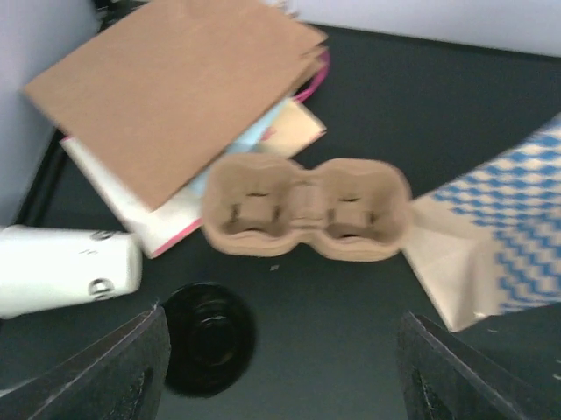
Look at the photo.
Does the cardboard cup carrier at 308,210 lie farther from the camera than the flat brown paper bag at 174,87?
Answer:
no
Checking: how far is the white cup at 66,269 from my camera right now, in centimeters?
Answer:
31.0 cm
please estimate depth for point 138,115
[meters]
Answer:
0.418 m
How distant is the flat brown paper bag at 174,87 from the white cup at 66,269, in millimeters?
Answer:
255 mm
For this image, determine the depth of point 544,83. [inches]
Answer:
21.3 in
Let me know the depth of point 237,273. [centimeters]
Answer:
39.3 cm
